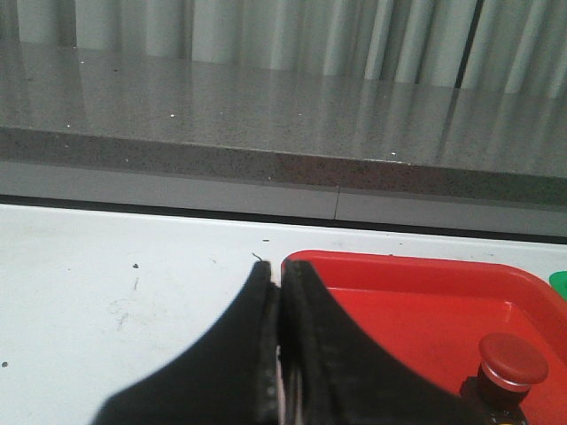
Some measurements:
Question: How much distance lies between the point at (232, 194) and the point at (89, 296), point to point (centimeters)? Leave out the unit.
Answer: 20.6

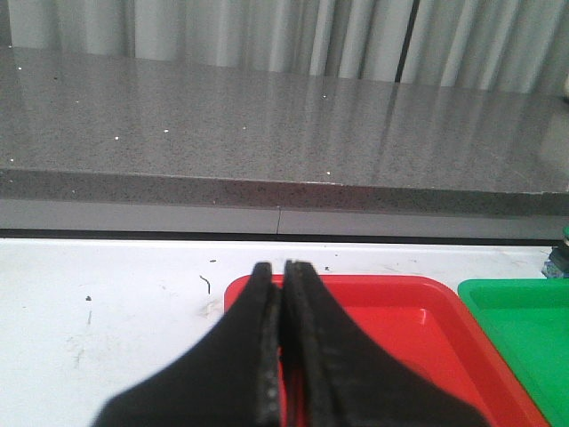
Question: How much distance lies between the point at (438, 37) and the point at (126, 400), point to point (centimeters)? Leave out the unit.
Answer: 118.8

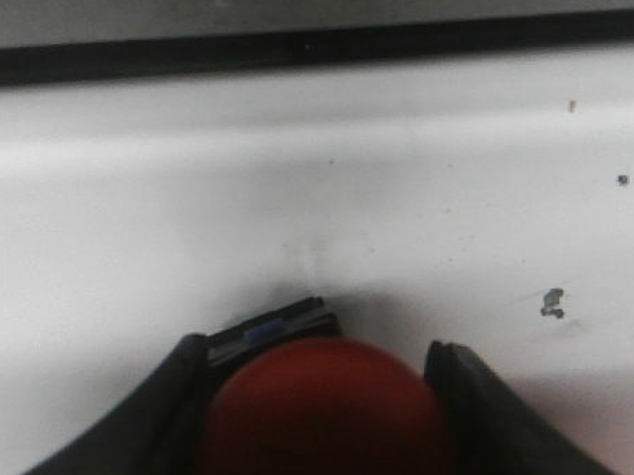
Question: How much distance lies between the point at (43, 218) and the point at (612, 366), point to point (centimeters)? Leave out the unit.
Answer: 14.5

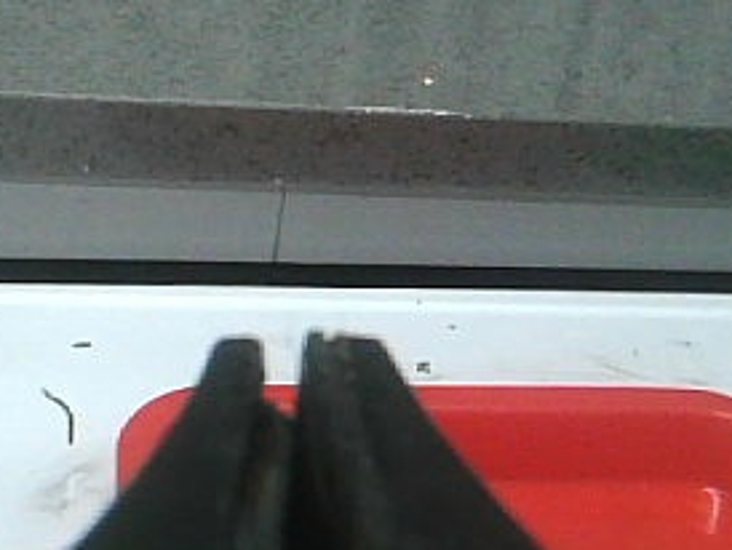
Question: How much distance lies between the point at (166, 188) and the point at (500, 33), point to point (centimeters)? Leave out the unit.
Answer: 19.4

